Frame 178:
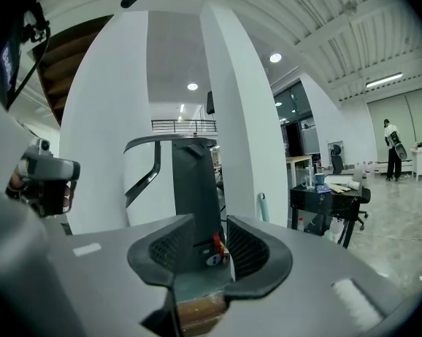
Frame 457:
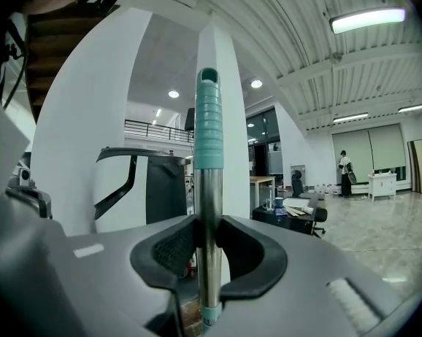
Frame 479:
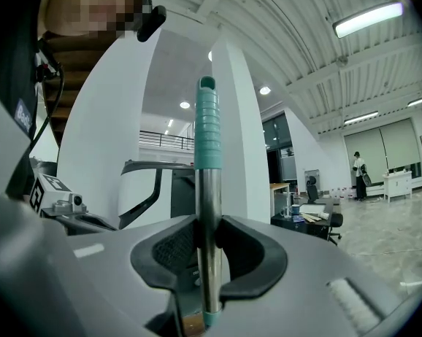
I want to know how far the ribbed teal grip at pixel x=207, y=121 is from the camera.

9.4 cm

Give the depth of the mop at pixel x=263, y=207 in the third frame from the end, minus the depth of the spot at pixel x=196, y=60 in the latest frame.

-267.6 cm

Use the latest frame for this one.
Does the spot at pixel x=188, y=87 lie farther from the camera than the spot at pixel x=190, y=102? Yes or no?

no

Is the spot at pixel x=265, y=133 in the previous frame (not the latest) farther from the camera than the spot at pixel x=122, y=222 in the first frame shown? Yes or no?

yes

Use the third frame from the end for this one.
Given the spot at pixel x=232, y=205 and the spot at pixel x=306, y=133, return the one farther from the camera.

the spot at pixel x=306, y=133

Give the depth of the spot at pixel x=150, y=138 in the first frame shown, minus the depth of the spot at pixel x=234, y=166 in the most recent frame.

10.5 cm

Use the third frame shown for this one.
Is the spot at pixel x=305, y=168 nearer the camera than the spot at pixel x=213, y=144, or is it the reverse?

the spot at pixel x=213, y=144

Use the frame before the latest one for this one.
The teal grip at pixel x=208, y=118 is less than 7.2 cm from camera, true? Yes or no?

no

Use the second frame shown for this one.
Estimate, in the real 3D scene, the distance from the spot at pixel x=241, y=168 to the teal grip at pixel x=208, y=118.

46.6 cm

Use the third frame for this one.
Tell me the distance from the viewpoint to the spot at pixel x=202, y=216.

9.3 cm

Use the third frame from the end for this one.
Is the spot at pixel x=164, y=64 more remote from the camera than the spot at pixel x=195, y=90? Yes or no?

no

